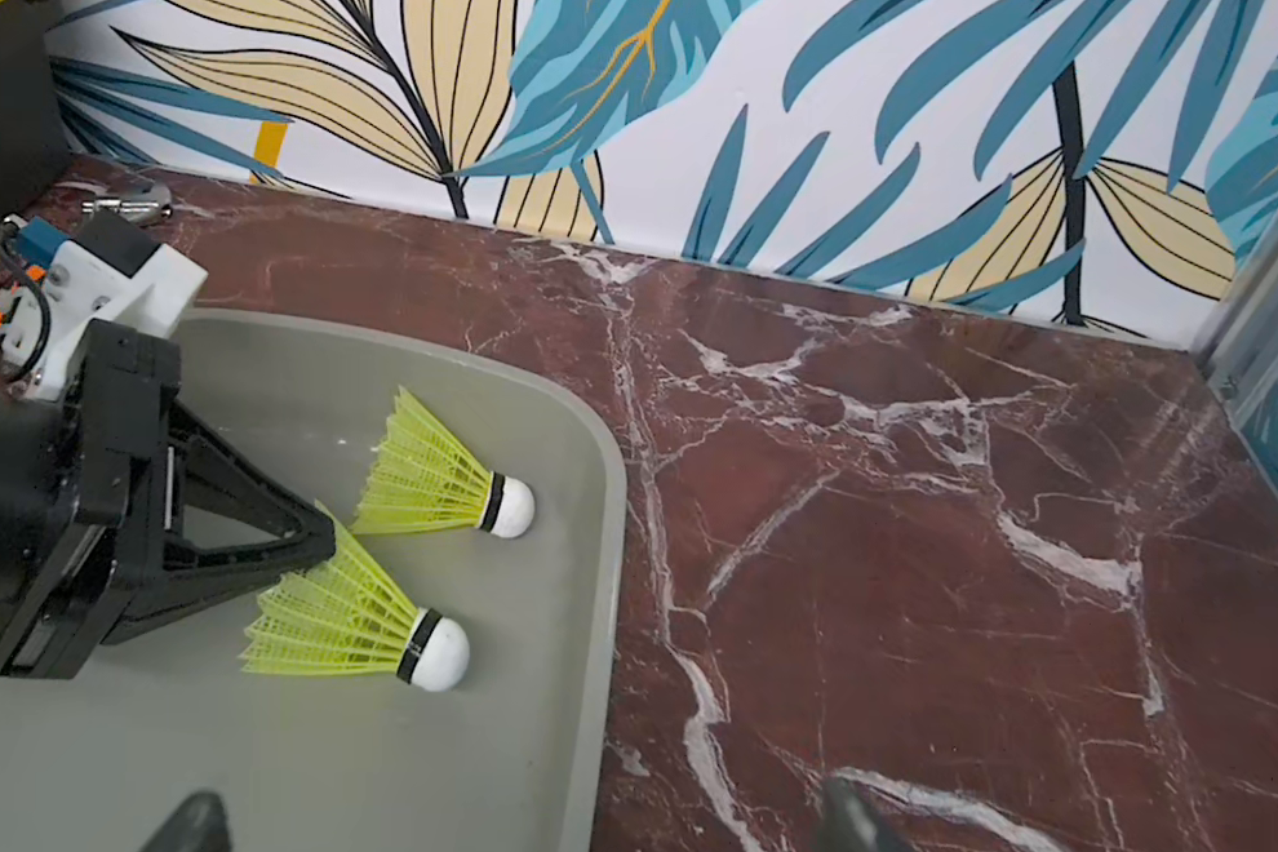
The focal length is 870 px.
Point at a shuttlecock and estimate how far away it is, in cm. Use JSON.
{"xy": [360, 622], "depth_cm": 32.7}
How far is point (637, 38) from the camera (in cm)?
56.4
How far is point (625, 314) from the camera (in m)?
0.55
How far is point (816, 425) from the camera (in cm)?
48.7
